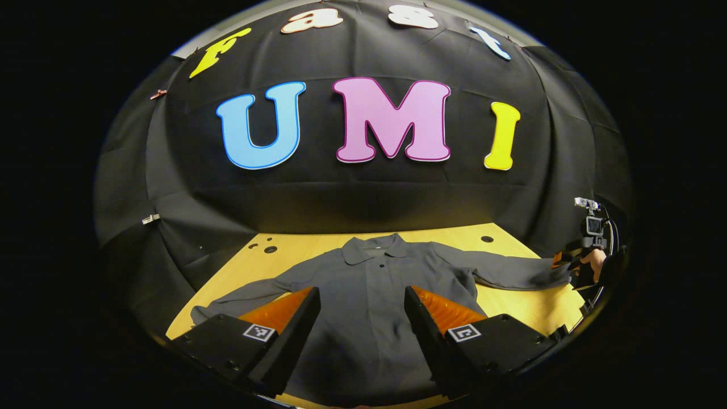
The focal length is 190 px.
Input: Measure the spot at (x=358, y=133) to the grey collared shirt near (x=366, y=267), straight line. Give it in millimeters. Number only.
Output: 442
Input: Judge whether the grey collared shirt near (x=366, y=267) lies more than 1000 millimetres away from the camera. (yes/no)
Output: No
Input: Which is farther from the spot the photo was taken from, the spot at (x=387, y=297) or the spot at (x=301, y=284)?
Output: spot at (x=301, y=284)
Input: Report the depth value at the spot at (x=258, y=159). Give it in millimeters. Number only.
Output: 515
Input: Is the spot at (x=213, y=175) set back farther from the camera than the spot at (x=356, y=86)? (yes/no)
Output: Yes
Input: Can you estimate how far the spot at (x=387, y=297) is from the spot at (x=258, y=159), in millimeters? Number only.
Output: 598
Input: Depth to the spot at (x=358, y=133), please. Give it in millimeters. Number only.
Output: 489
Input: I'd like to know the distance between the spot at (x=213, y=175) and the spot at (x=301, y=284). Give it in millimeters. Number only.
Output: 581
